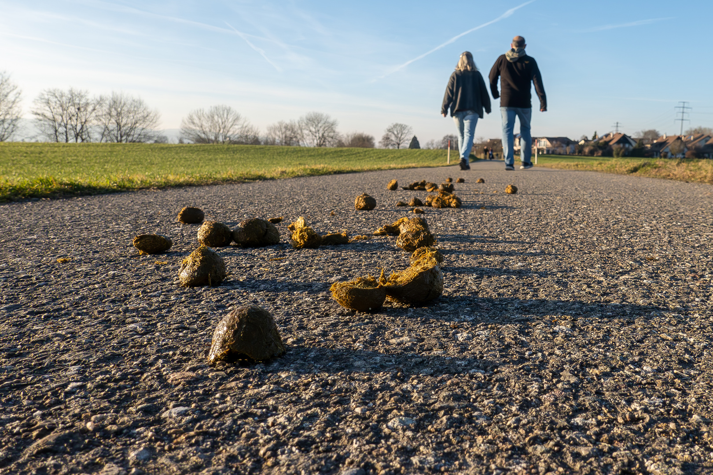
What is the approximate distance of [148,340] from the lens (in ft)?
5.65

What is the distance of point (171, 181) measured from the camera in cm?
870

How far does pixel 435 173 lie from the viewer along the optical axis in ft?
48.3

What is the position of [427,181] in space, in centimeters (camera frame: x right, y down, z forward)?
(169, -133, 1023)

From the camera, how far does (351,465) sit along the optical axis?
1044 millimetres

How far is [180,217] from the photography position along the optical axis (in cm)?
438

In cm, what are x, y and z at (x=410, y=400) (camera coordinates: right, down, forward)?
(17, 50, 131)

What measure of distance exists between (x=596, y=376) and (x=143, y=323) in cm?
181

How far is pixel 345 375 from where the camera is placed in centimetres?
146

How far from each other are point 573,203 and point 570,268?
3.75m

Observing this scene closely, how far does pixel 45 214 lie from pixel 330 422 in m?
5.15

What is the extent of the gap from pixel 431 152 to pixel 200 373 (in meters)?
48.0

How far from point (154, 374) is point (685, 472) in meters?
1.54

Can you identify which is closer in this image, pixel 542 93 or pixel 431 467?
pixel 431 467

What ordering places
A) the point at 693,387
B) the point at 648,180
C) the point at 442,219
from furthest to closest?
the point at 648,180, the point at 442,219, the point at 693,387

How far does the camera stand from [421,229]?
3.25 m

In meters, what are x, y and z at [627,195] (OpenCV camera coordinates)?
(4.47, -0.70, 7.08)

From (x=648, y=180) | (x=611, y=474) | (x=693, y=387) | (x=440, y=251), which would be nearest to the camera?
(x=611, y=474)

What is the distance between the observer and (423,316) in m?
2.00

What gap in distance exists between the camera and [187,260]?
2504 mm

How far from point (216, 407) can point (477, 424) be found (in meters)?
0.76

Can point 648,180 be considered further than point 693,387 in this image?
Yes

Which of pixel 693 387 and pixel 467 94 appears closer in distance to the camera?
pixel 693 387
